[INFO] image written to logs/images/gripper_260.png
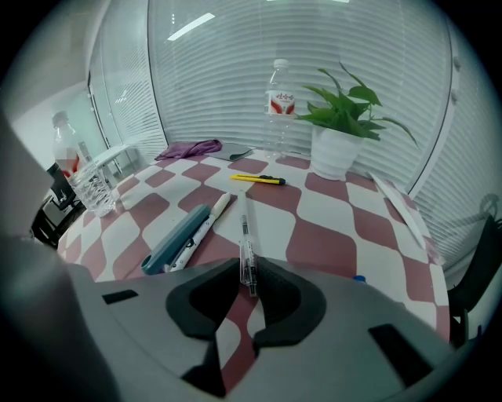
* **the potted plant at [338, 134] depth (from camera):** 5.9 inches.
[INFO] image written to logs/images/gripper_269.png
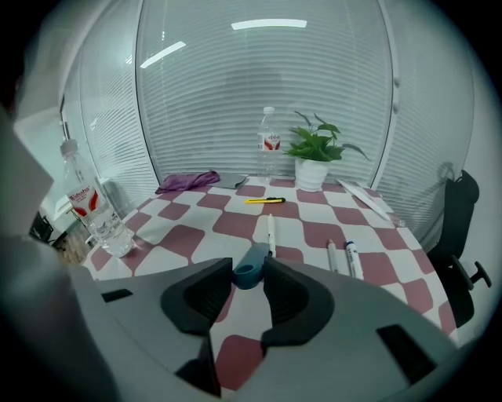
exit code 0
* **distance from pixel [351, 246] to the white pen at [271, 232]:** 5.6 inches.
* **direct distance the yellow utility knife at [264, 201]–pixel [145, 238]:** 11.6 inches.
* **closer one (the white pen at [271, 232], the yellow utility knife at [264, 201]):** The white pen.
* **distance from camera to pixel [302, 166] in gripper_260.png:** 10.3 inches.
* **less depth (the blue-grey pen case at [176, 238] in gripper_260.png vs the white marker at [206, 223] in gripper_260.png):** The blue-grey pen case.
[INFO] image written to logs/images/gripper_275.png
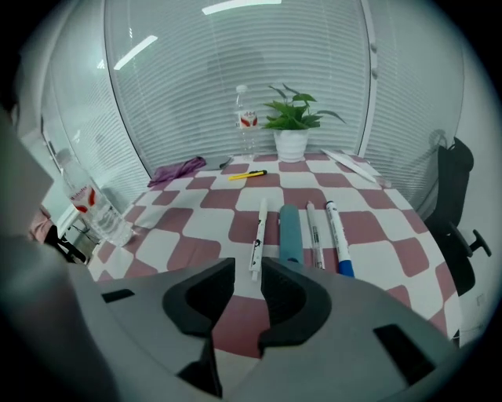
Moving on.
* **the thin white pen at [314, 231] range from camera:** 6.2 inches.
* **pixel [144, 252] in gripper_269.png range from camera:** 6.8 inches.
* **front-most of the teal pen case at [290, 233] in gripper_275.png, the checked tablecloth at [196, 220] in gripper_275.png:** The teal pen case.
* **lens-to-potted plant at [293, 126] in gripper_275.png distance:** 10.4 inches.
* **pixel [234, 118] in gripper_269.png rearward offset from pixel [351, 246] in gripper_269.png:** 9.1 inches.
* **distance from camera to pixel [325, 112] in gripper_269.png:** 12.4 inches.
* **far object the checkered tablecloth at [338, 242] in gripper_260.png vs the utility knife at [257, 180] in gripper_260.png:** The utility knife.
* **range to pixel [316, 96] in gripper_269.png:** 11.5 inches.
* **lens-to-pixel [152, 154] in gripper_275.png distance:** 20.0 inches.
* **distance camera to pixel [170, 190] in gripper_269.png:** 15.0 inches.
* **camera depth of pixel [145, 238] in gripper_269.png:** 8.0 inches.
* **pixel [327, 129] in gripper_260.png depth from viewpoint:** 6.2 inches.
